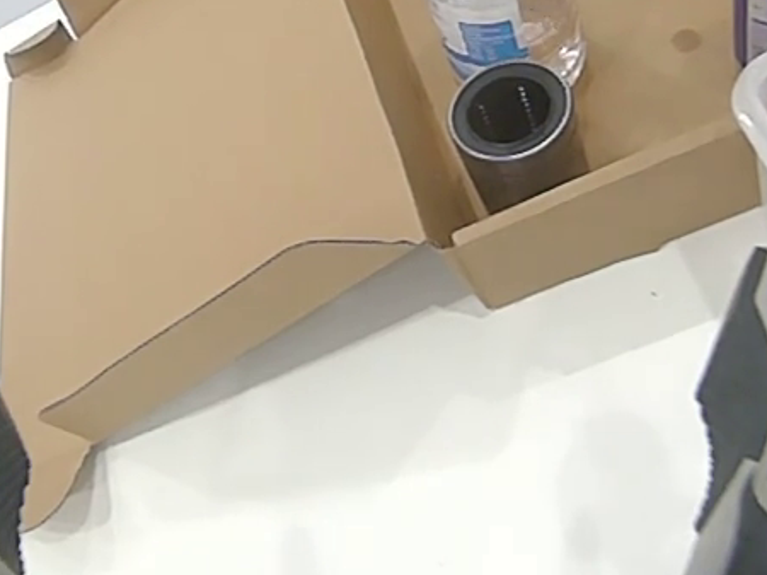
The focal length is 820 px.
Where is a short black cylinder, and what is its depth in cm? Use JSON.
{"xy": [517, 137], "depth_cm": 34.9}
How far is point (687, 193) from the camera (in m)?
0.322
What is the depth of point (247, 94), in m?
0.424
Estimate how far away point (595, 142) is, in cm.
38.8
